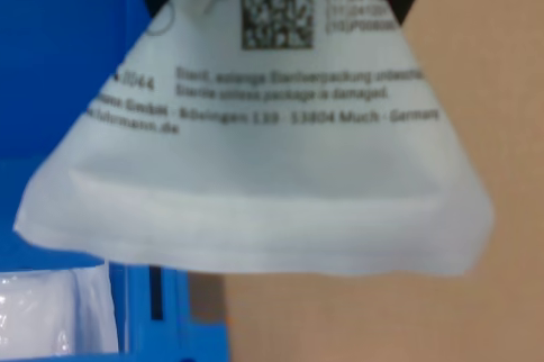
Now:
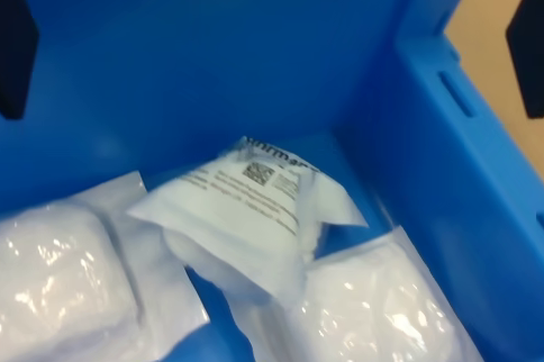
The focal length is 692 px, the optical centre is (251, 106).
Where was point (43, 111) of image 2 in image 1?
out of view
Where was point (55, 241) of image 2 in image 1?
out of view
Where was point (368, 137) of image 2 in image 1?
hidden
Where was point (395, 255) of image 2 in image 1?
[63, 278]
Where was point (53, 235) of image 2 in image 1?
out of view
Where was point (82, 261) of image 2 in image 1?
out of view
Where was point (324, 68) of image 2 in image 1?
[69, 94]
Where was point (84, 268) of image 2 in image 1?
out of view
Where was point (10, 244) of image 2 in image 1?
out of view
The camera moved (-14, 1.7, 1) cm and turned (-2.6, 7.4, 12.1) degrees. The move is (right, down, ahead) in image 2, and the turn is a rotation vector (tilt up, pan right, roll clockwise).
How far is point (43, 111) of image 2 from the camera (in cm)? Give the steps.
In image 1: out of view, so can't triangulate
Depth: about 23.0 cm
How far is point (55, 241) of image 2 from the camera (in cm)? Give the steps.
In image 1: out of view, so can't triangulate
Depth: about 23.8 cm
